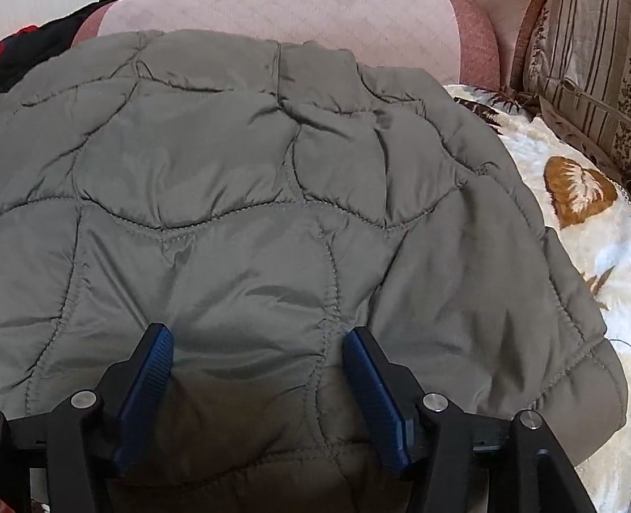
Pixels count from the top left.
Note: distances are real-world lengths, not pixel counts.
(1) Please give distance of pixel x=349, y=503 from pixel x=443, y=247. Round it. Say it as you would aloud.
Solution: Ten centimetres
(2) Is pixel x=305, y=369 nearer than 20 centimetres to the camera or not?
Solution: Yes
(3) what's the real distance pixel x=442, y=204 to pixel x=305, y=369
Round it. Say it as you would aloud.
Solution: Nine centimetres
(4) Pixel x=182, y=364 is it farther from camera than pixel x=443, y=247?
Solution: No
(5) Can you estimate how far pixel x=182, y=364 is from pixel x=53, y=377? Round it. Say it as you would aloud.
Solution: Five centimetres
